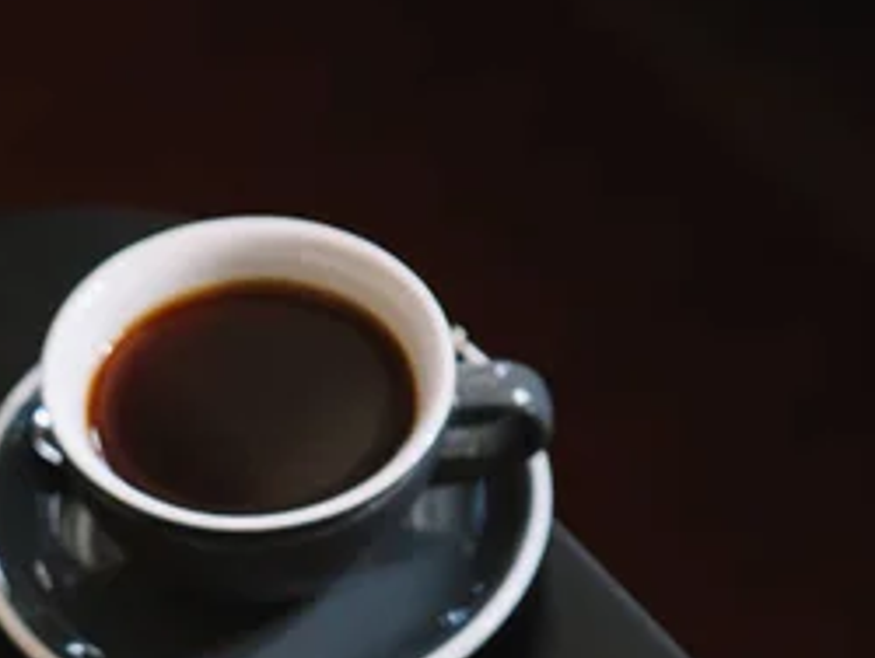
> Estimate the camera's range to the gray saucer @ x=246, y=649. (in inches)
Roughly 36.2 in.
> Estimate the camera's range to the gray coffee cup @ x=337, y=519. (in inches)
Roughly 34.7 in.
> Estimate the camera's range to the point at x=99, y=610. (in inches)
Roughly 36.8 in.
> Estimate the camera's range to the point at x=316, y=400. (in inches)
Roughly 36.5 in.
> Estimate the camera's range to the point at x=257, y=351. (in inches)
Roughly 37.0 in.
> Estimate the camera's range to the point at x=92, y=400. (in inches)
Roughly 36.8 in.
